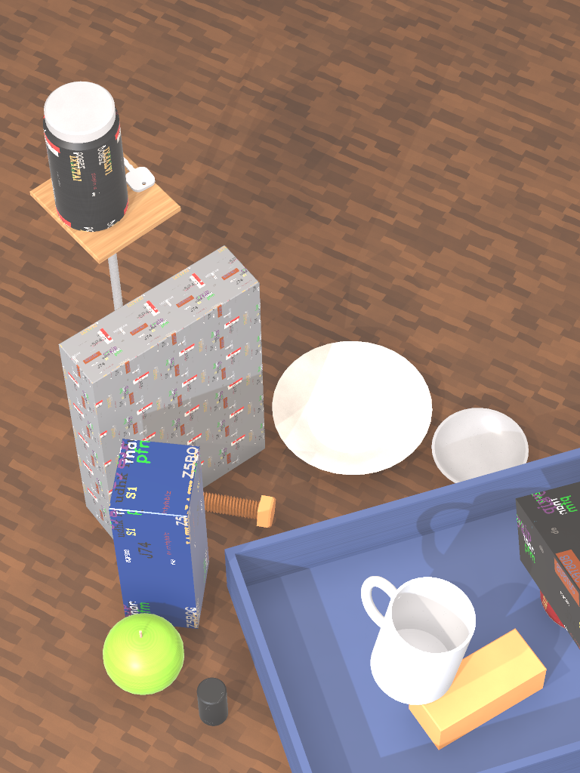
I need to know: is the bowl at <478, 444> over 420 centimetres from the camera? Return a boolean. false
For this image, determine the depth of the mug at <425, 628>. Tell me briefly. 207 centimetres.
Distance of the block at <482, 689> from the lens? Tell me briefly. About 205 centimetres from the camera.
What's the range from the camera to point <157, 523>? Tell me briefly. Close to 197 centimetres.
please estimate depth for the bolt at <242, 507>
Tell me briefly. Roughly 219 centimetres.
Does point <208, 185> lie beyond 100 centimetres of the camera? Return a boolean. true
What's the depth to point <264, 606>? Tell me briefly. 215 centimetres, roughly.
